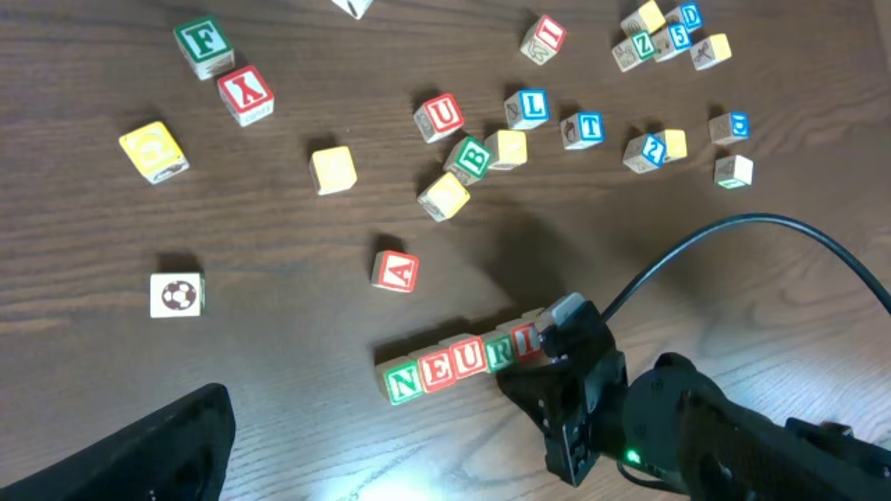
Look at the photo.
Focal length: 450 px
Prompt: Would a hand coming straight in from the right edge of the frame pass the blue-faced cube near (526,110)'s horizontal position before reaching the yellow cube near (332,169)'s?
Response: yes

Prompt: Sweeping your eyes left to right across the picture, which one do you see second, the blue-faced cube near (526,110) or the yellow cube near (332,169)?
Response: the blue-faced cube

